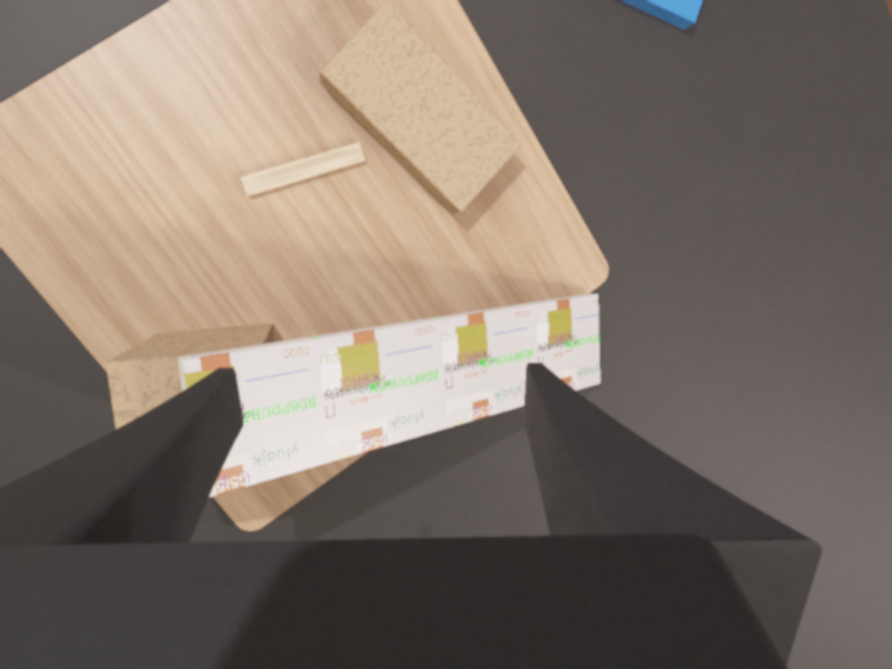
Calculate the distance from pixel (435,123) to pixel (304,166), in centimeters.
7.4
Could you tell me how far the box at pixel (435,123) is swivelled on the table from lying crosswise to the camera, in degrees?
43
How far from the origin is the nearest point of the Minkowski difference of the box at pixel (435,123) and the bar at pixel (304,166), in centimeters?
0.9
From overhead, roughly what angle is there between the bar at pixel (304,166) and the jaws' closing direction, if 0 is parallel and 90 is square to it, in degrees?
17
